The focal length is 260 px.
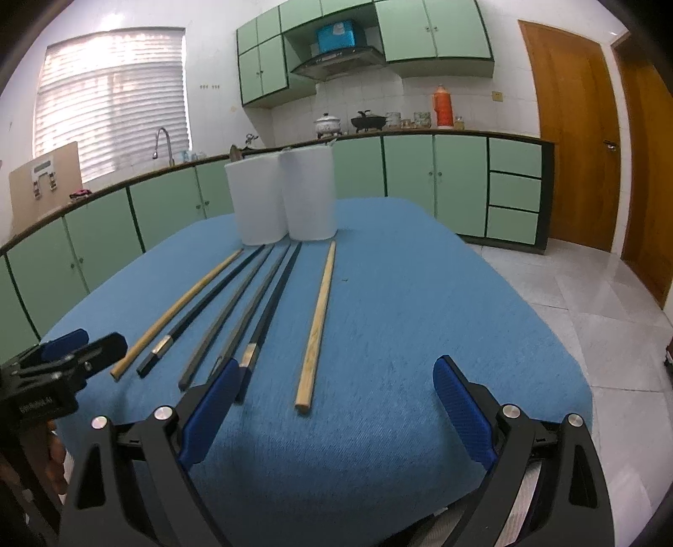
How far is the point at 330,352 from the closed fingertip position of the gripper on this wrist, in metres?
0.02

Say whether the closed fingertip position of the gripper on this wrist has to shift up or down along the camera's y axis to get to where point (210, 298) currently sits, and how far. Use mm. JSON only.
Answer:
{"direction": "up", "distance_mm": 26}

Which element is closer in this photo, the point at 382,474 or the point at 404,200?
the point at 382,474

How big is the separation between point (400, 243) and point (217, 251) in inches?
10.13

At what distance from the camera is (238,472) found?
0.08 metres

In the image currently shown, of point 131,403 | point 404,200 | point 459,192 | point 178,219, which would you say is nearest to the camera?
point 131,403

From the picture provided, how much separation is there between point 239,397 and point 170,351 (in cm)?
7.9

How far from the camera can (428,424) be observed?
0.10m

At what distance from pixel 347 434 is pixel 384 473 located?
25 mm

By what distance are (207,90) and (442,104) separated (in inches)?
80.91

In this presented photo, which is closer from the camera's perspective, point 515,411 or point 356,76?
point 515,411

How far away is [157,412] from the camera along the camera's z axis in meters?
0.06

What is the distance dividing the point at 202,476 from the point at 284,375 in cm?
7.2

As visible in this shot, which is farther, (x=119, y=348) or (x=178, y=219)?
(x=178, y=219)

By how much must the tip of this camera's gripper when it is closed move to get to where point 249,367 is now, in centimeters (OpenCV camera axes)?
(-5.1, 1.0, 0.8)

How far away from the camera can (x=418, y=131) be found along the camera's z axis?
4.707 ft

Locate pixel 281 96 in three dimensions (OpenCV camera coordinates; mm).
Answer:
(-548, -1894, 2019)

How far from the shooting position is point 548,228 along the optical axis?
125.6 centimetres

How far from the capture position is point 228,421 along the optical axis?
0.355 ft

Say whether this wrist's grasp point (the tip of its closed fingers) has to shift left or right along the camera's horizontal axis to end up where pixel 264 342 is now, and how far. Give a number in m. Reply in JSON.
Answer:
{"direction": "left", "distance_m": 0.048}

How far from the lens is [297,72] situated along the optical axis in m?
1.68

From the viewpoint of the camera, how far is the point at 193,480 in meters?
0.08

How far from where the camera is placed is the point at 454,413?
0.276 feet

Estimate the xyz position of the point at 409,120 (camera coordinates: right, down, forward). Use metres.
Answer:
(0.547, -1.245, 1.583)

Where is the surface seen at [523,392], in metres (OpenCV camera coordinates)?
(0.096, 0.054, 0.099)

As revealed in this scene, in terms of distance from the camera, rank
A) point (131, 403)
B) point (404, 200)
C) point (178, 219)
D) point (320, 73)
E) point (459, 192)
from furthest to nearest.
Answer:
point (320, 73) > point (459, 192) > point (178, 219) > point (404, 200) > point (131, 403)

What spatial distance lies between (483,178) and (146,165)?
8.049ft
